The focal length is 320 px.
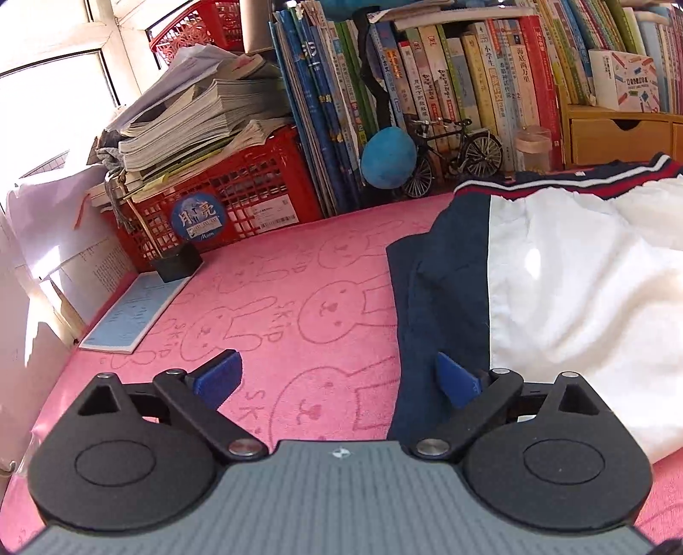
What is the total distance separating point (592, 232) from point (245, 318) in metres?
0.30

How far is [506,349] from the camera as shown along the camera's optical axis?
0.15 metres

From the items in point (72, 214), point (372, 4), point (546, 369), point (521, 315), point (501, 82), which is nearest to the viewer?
point (546, 369)

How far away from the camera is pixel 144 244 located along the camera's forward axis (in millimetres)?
484

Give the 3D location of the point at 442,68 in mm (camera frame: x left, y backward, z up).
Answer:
(-135, -341, 276)

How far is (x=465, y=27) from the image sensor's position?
310 millimetres

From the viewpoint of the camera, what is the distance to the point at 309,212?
16.49 inches

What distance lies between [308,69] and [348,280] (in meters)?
0.26

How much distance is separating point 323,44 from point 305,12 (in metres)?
0.05

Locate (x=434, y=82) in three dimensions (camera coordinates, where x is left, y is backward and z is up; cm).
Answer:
(-12.5, -35.5, 25.8)

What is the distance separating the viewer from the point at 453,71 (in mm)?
345

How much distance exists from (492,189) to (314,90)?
241 millimetres

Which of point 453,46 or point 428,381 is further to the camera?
point 453,46

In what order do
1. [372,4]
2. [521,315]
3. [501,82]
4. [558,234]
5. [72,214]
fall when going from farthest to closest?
[72,214] > [501,82] > [372,4] > [558,234] > [521,315]

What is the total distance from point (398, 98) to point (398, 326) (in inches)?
12.10

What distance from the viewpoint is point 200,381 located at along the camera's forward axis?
0.320 feet

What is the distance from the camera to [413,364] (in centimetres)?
15.4

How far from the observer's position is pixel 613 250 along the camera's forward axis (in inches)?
5.92

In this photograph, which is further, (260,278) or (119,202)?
(119,202)

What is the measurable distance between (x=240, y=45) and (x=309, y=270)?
12.66 inches

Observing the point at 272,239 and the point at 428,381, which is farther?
the point at 272,239

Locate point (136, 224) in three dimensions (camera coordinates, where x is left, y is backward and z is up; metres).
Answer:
(0.345, -0.457, 0.089)

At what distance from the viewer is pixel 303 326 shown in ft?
0.86
